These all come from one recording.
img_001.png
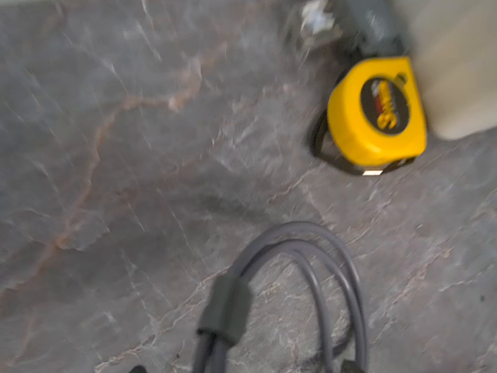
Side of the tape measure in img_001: right.
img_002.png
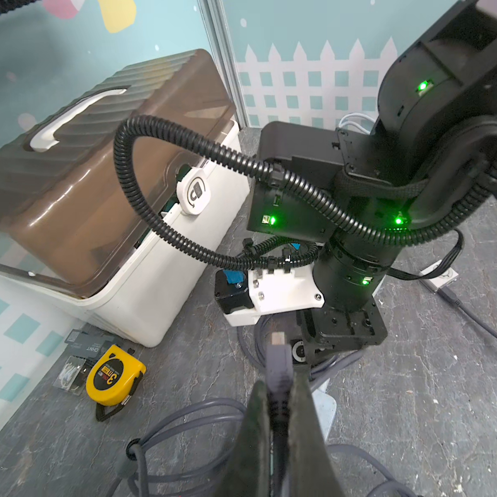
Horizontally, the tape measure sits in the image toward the left.
